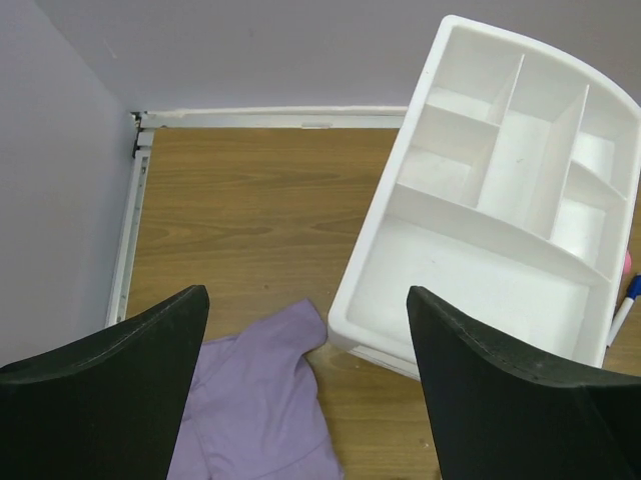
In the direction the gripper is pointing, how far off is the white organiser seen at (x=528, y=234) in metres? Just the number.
0.083

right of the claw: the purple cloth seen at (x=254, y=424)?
No.

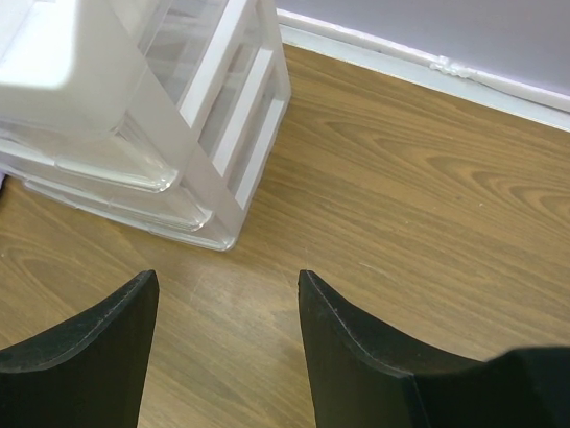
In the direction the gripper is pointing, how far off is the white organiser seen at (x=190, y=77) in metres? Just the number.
0.131

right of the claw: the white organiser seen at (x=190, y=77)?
No.

